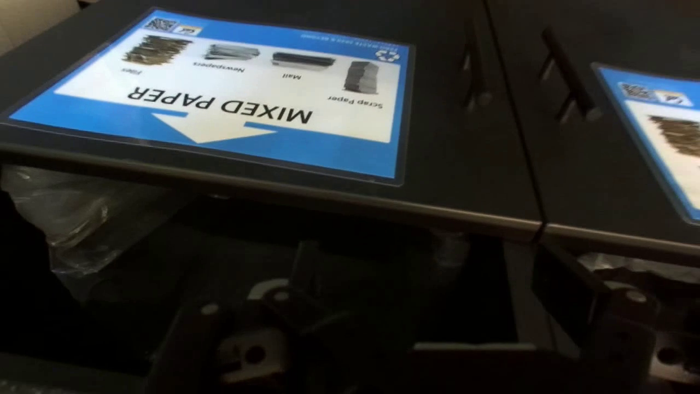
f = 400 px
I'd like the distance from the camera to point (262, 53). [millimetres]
398
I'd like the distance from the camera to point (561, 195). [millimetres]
286
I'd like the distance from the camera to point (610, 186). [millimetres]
297
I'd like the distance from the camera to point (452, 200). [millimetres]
273
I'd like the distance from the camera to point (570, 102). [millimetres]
342
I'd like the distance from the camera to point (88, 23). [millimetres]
420
